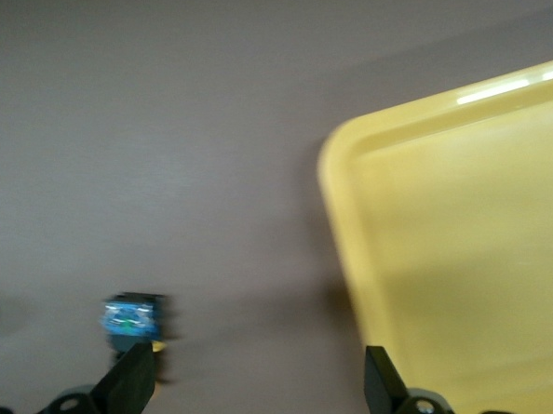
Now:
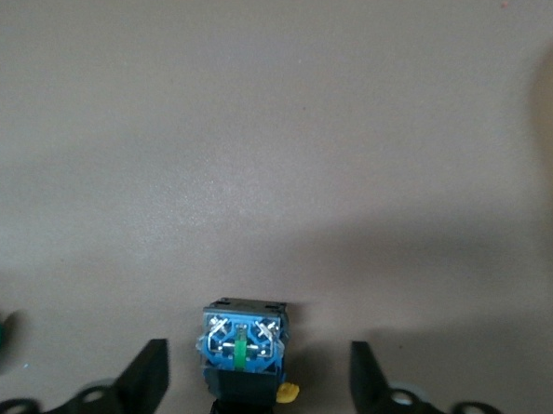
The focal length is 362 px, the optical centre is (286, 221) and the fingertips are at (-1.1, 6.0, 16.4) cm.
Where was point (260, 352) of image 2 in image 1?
[139, 325]
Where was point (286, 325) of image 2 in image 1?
[158, 308]
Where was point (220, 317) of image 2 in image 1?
[113, 305]
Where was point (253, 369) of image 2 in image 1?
[134, 334]
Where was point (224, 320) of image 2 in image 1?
[116, 307]
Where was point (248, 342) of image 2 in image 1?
[131, 319]
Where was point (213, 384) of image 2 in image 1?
[109, 342]
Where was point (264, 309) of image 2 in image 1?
[144, 300]
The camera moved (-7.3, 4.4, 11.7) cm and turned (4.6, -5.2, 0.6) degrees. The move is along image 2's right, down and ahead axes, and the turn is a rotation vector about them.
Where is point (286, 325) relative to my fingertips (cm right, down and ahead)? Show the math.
In image 1: (158, 308)
Lens distortion: small
Without the rotation = (158, 308) rotated by (-4.6, 5.2, -0.6) degrees = (193, 338)
Parallax in x = 193 − 286 = -93 px
Pixels from centre = 193 − 286 = -93 px
Depth = (focal length × move right − pixels from centre × move ahead) ÷ parallax = (362 × (-7.3) − (-93) × 11.7) ÷ (-93) = (-2642.6 − (-1088.1)) ÷ (-93) = -1554.5 ÷ (-93) = 16.7 cm
Right of the camera = (x − centre x) × depth ÷ focal length = (286 − 286) × 16.7 ÷ 362 = 0.0 cm
Down from the camera = (y − centre y) × depth ÷ focal length = (325 − 221) × 16.7 ÷ 362 = 4.8 cm
Offset = (right, down, depth) − fingertips = (0.0, 4.8, 16.7) − (-1.1, 6.0, 16.4) = (1.1, -1.2, 0.3) cm
Would closing now pinch that exact spot? maybe
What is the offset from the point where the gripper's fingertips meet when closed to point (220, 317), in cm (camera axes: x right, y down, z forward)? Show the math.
In image 1: (113, 305)
Lens distortion: small
Without the rotation = (113, 305) rotated by (-4.6, 5.2, -0.6) degrees = (150, 334)
Parallax in x = 150 − 220 = -70 px
Pixels from centre = 150 − 286 = -136 px
Depth = (focal length × move right − pixels from centre × move ahead) ÷ parallax = (362 × (-7.3) − (-136) × 11.7) ÷ (-70) = (-2642.6 − (-1591.2)) ÷ (-70) = -1051.4 ÷ (-70) = 15.0 cm
Right of the camera = (x − centre x) × depth ÷ focal length = (220 − 286) × 15.0 ÷ 362 = -2.7 cm
Down from the camera = (y − centre y) × depth ÷ focal length = (317 − 221) × 15.0 ÷ 362 = 4.0 cm
Offset = (right, down, depth) − fingertips = (-2.7, 4.0, 15.0) − (-1.1, 6.0, 16.4) = (-1.6, -2.0, -1.4) cm
Would closing now pinch that exact spot? no
